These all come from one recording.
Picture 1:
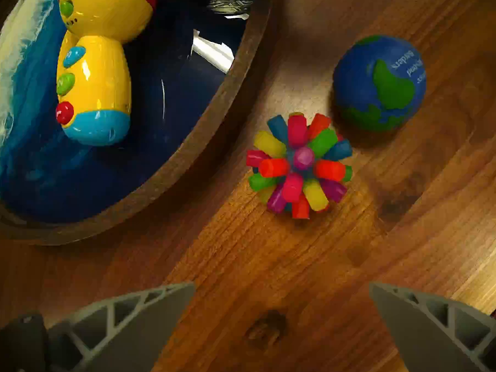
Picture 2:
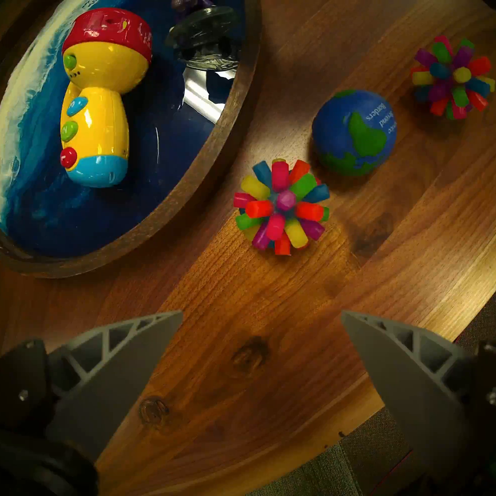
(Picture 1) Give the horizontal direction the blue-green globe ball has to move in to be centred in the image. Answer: left
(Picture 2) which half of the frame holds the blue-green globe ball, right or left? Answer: right
